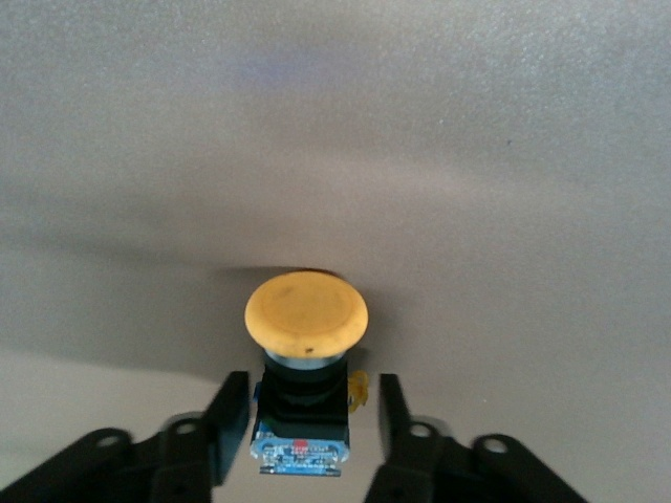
Prompt: Pixel [131, 223] and pixel [387, 370]: which of them is farther from the lens? Reply in plain English.
Response: Checking pixel [131, 223] against pixel [387, 370], the farther from the camera turns out to be pixel [387, 370].

Prompt: Hey, which is nearer the camera, pixel [67, 17] or pixel [240, 300]? Reply in plain English.
Response: In the depth comparison of pixel [67, 17] and pixel [240, 300], the closer one is pixel [67, 17].

Prompt: Estimate the real-world distance between pixel [131, 223] and pixel [67, 17]. I need it in millimetres. Reply in plain English.
Response: Between pixel [131, 223] and pixel [67, 17], the distance is 60 mm.

